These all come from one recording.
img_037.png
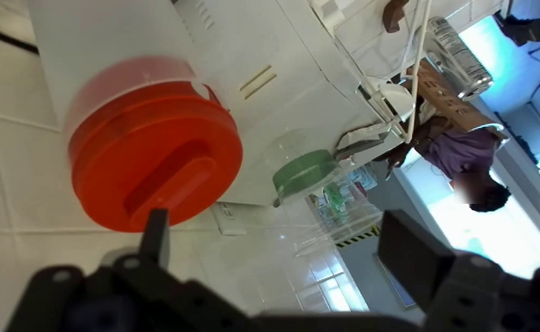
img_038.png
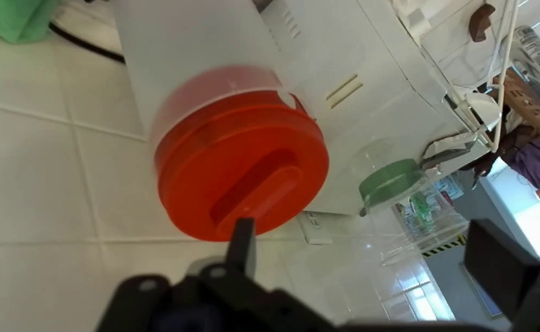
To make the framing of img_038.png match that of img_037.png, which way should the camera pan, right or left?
Right.
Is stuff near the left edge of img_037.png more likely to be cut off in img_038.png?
No.
